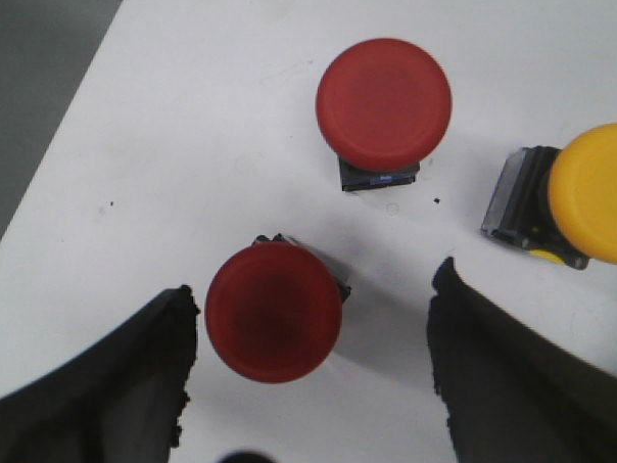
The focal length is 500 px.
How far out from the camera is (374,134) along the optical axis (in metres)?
0.138

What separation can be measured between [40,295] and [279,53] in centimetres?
14.8

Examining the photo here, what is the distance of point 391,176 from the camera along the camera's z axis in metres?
0.180

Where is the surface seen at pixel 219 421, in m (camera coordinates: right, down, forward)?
(-0.037, 0.079, 0.216)

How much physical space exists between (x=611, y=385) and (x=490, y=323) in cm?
2.5

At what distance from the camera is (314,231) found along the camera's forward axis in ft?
0.702

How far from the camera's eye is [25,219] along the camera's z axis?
8.75 inches

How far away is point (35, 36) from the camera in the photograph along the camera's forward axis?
3.286 feet

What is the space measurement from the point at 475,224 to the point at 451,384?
0.111m

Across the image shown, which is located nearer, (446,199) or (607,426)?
(607,426)

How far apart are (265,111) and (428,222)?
8.5cm

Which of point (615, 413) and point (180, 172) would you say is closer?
point (615, 413)

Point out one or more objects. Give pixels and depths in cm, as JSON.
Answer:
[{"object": "white worktop", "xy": [188, 133], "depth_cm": 21.8}]

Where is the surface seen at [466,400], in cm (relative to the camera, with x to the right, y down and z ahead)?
(3.2, 3.4, 10.4)

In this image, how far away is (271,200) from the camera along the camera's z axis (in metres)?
0.215

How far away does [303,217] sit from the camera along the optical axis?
8.44 inches

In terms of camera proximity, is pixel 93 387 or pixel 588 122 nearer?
pixel 93 387

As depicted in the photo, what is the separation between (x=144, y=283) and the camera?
218 millimetres
